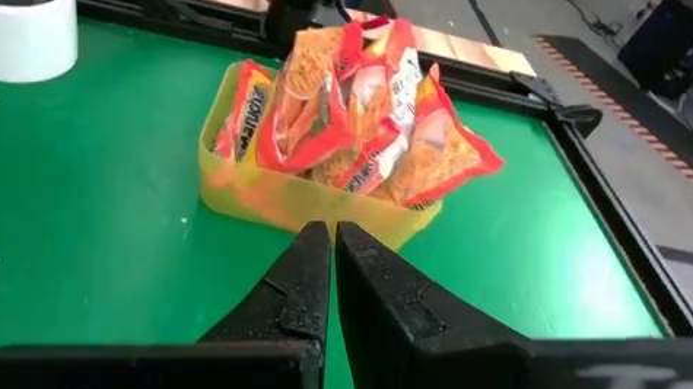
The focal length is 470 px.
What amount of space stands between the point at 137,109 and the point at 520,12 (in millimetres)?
3400

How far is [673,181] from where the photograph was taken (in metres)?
2.375

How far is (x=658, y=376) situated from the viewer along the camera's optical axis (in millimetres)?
39

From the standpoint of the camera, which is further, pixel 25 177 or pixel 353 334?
pixel 25 177

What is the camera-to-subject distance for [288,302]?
0.225 ft

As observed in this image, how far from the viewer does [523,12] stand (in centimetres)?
331.4

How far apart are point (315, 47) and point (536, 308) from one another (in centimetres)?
28.6

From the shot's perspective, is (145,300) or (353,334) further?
(145,300)

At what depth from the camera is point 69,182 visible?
1.107 ft

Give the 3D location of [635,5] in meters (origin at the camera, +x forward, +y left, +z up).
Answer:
(4.130, -2.408, 1.596)

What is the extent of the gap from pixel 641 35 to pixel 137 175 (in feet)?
11.446

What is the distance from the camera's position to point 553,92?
0.667 m

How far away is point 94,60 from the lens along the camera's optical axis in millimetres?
433

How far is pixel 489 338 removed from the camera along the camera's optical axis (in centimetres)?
6.0

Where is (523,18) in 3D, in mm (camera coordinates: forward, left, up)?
(3225, -1169, 1181)

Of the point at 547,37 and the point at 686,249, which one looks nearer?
the point at 686,249

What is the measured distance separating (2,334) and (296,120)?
217 mm

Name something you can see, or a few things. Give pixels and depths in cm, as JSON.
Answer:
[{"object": "yellow-green tray", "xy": [269, 198], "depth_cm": 34.8}, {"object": "white cylindrical pot", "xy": [12, 15], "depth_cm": 33.8}]
